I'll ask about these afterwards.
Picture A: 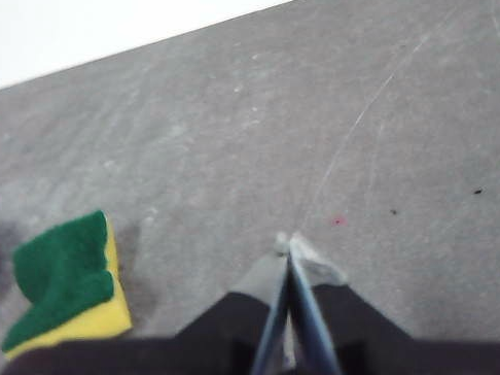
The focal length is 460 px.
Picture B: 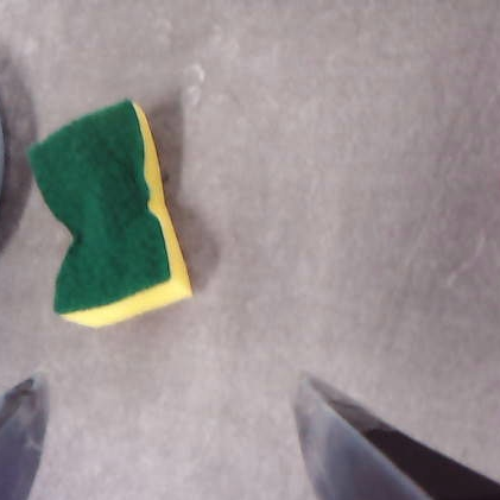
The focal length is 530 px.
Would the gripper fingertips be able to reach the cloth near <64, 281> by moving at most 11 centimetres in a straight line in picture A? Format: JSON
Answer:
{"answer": false}
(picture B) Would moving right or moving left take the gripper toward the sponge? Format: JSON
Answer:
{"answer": "left"}
